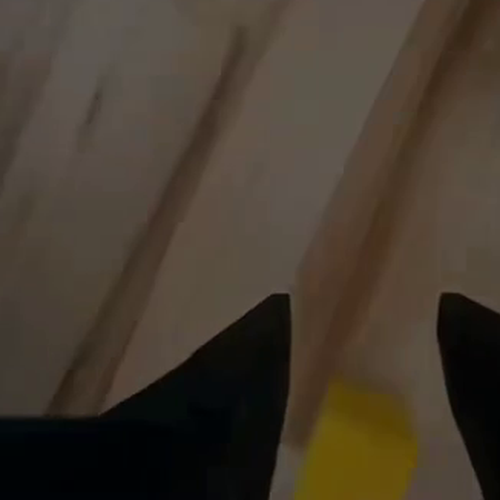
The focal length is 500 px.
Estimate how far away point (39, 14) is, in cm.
17.7
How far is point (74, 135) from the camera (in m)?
0.177
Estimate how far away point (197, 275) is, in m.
0.175
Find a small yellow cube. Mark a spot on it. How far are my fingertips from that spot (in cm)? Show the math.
Where the fingertips would meet: at (368, 320), depth ≈ 11.0 cm
Small yellow cube: at (355, 447), depth ≈ 16.5 cm
Forward = object depth - fingertip depth = 16.5 - 11.0 = 5.5 cm
Right of the fingertips ≈ 0.1 cm
Down from the fingertips ≈ 5.2 cm
Distance = sqrt(forward^2 + right^2 + down^2) = sqrt(5.5^2 + 0.1^2 + 5.2^2) = 7.6 cm
